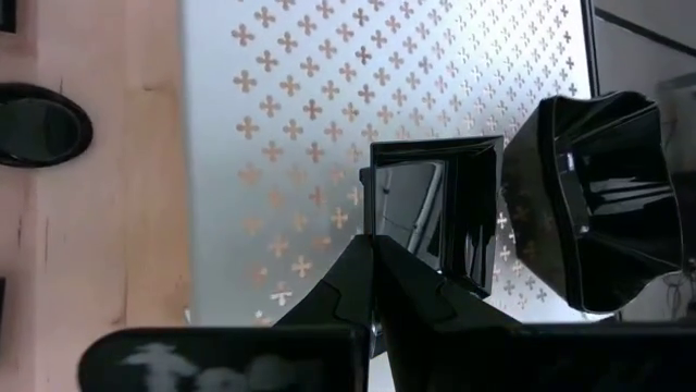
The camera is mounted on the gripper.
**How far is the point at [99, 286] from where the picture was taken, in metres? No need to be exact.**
It's about 0.22 m away.

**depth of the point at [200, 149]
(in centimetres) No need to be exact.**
About 11 cm from the camera.

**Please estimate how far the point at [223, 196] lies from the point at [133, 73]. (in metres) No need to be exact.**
Straight line: 0.18 m.

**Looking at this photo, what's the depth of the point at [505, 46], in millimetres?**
I'd estimate 184 mm.

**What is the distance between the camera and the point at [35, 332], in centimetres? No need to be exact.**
Somewhere near 20 cm.

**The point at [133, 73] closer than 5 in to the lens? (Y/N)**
N.

